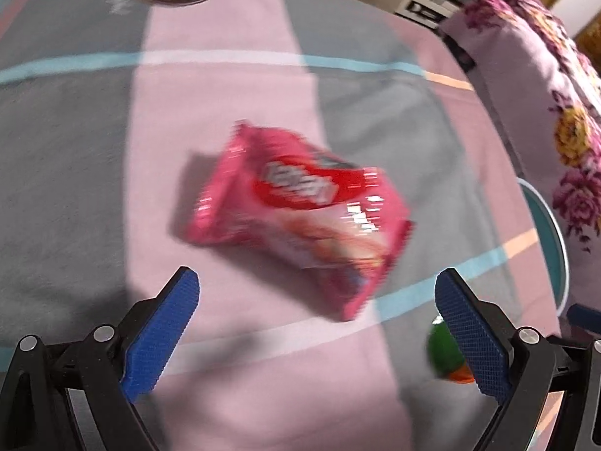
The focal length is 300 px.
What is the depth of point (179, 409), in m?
0.108
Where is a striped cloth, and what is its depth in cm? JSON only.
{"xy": [85, 121], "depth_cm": 14.9}
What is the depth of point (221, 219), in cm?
14.7
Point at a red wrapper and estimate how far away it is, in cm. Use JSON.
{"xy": [278, 194], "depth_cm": 14.5}
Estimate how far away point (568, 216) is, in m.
0.437
